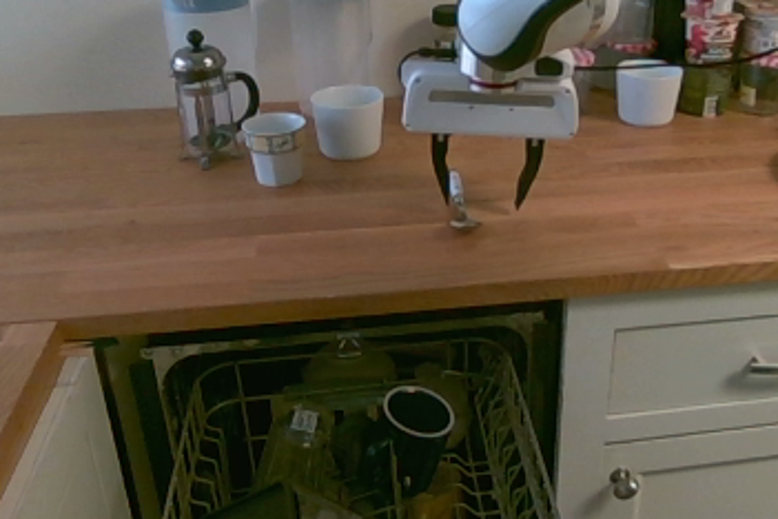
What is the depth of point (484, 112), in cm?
100.0
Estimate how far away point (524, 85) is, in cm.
97.3
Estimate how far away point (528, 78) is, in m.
0.962
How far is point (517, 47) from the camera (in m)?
0.802
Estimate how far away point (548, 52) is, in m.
0.838
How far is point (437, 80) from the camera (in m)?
0.984
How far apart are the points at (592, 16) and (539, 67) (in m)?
0.113
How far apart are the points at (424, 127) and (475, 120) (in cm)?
5.9
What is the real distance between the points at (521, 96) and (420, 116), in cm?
11.7
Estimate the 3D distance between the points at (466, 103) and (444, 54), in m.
0.059
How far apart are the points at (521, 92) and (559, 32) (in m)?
0.166
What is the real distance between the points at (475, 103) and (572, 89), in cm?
10.9
